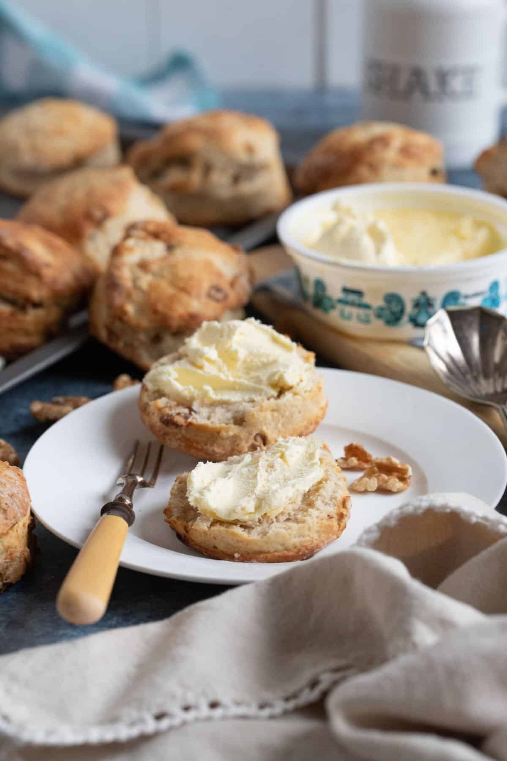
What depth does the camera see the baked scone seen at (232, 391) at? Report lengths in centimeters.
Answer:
About 54 centimeters.
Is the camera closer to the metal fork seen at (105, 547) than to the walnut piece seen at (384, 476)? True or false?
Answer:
True.
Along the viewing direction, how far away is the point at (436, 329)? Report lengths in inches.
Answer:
About 23 inches.
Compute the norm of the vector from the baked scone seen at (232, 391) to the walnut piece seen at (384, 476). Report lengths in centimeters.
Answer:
About 7 centimeters.
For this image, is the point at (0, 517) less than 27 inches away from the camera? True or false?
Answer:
True.
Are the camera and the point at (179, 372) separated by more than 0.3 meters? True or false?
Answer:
True.
